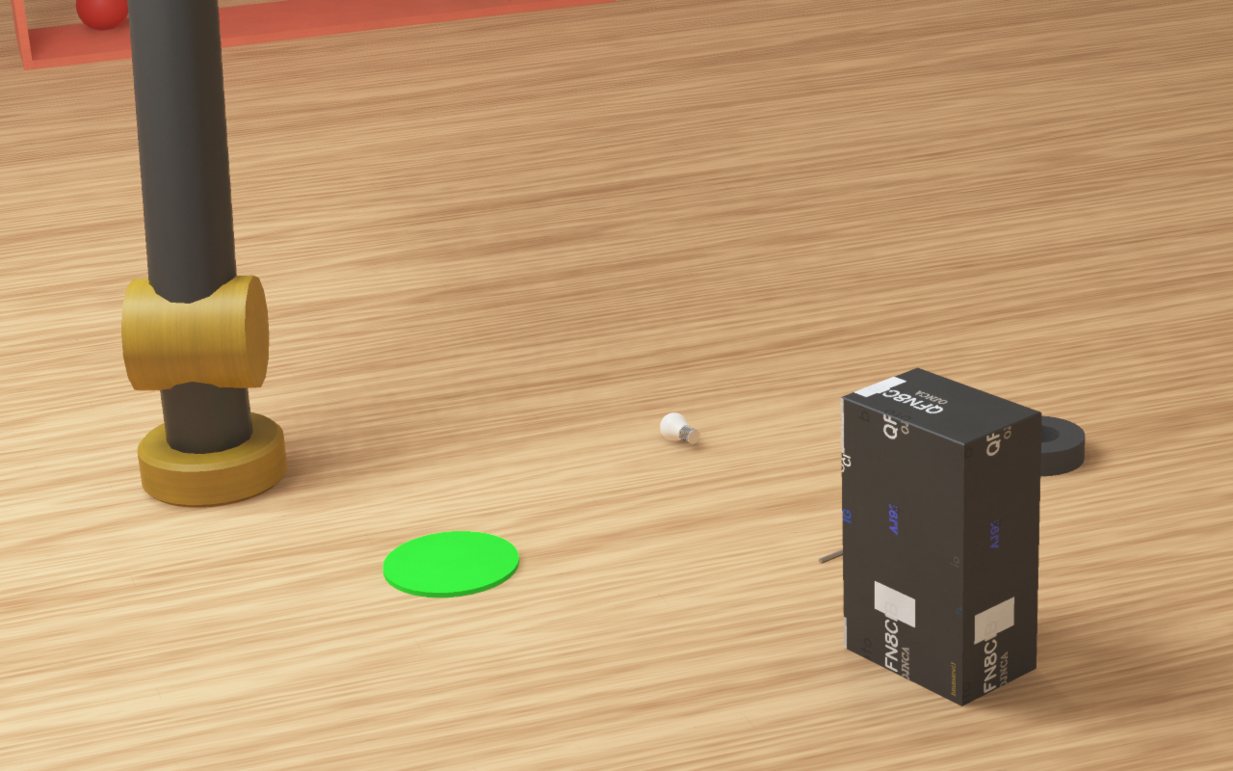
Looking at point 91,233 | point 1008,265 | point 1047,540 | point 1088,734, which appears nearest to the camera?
point 1088,734

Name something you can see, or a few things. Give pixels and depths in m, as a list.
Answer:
- box (941, 533): 1.373 m

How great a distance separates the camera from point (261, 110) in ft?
9.025

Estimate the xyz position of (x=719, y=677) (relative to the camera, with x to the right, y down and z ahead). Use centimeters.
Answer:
(6.4, 18.2, 145.1)

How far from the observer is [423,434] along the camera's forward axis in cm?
183.0

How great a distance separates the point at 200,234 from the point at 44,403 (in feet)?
1.069

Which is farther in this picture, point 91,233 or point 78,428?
point 91,233

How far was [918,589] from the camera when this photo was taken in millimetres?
1404

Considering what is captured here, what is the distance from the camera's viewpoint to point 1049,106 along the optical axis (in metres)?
2.599

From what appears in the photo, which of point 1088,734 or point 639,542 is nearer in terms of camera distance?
point 1088,734

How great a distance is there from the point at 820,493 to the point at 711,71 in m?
1.211

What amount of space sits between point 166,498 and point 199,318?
142 millimetres

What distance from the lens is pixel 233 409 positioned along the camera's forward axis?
1.725m

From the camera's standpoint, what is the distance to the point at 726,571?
62.40 inches

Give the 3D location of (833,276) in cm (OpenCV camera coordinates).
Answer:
(19.8, -10.0, 212.0)

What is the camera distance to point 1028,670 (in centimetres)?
143.5

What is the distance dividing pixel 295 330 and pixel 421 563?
0.504 metres

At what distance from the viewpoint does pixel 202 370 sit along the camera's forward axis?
66.69 inches
